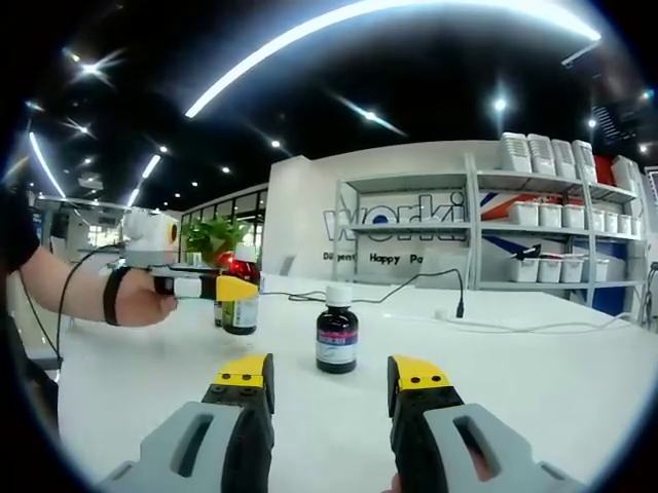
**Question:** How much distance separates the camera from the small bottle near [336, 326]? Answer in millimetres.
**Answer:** 219 millimetres

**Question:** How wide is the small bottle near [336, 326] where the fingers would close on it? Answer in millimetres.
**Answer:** 43 millimetres

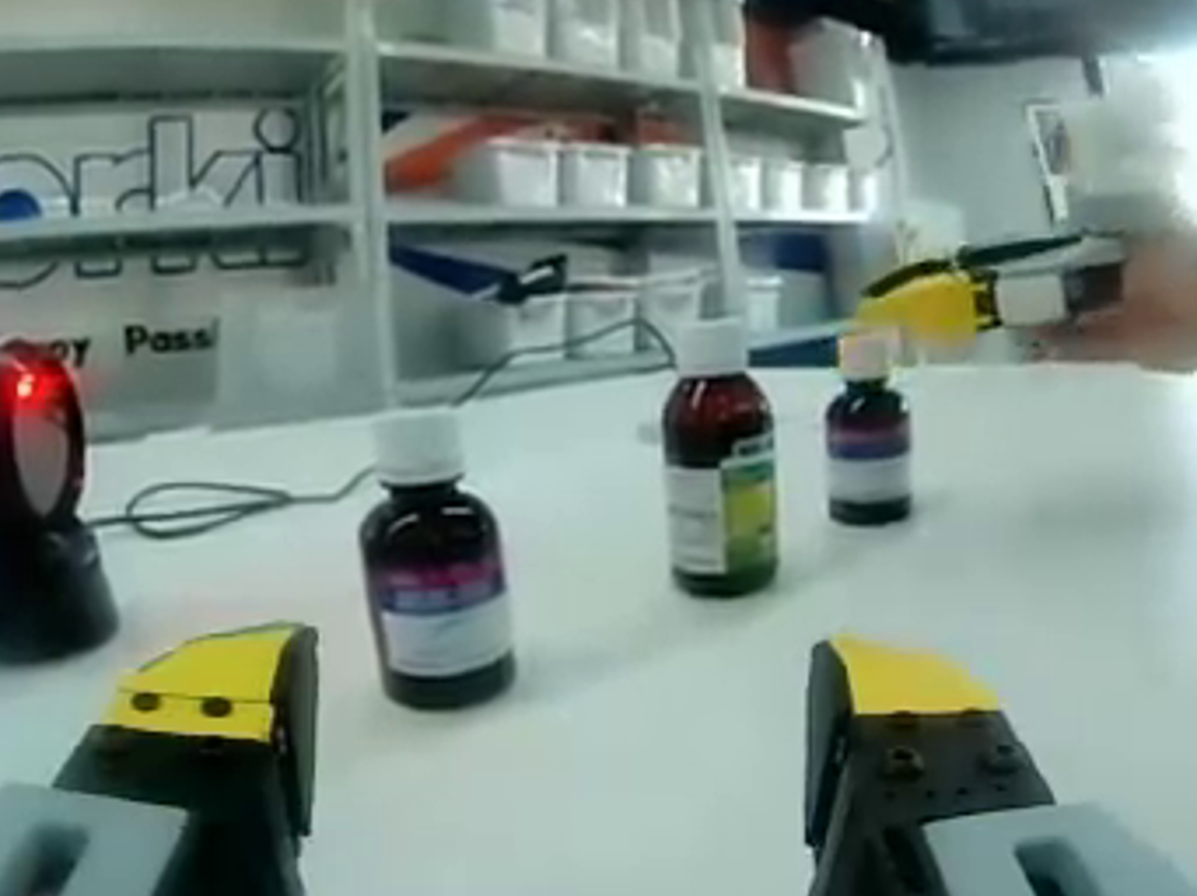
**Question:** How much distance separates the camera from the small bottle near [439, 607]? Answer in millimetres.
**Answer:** 218 millimetres

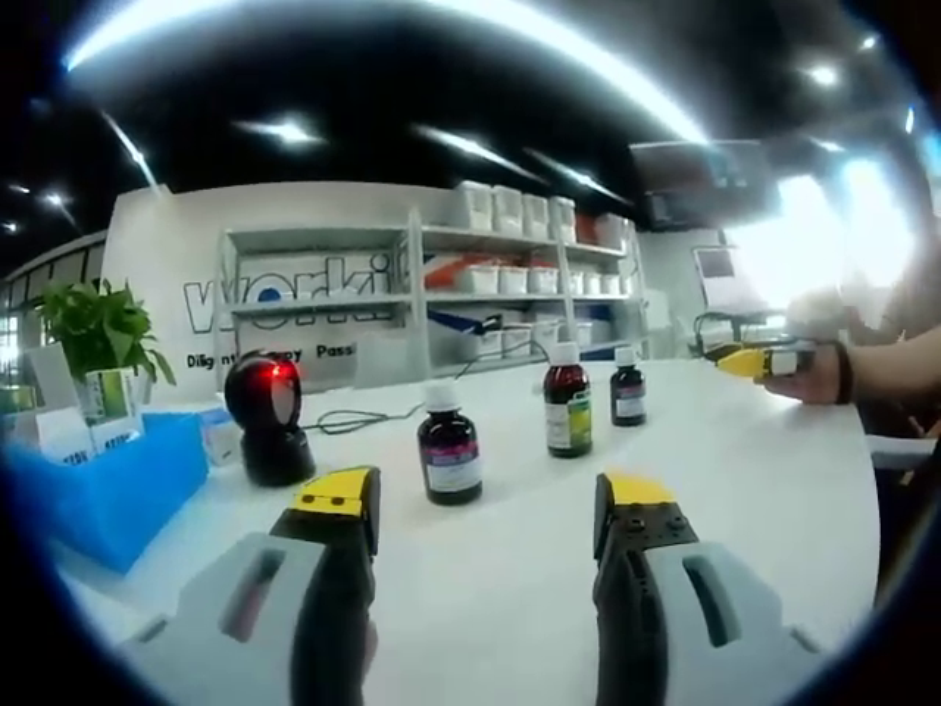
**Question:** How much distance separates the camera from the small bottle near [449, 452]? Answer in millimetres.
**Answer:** 220 millimetres

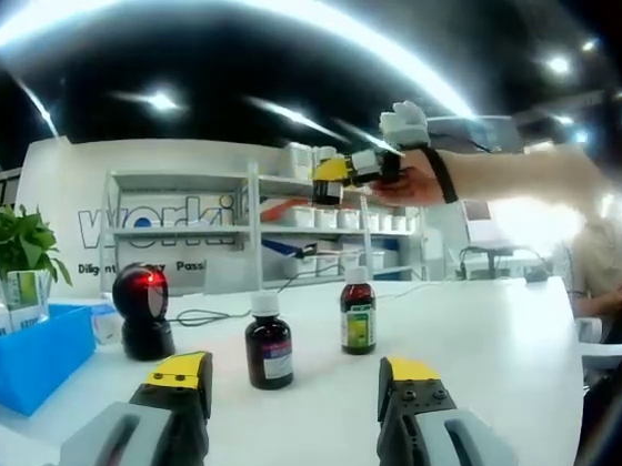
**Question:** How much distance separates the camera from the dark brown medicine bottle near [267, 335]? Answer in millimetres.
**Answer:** 215 millimetres

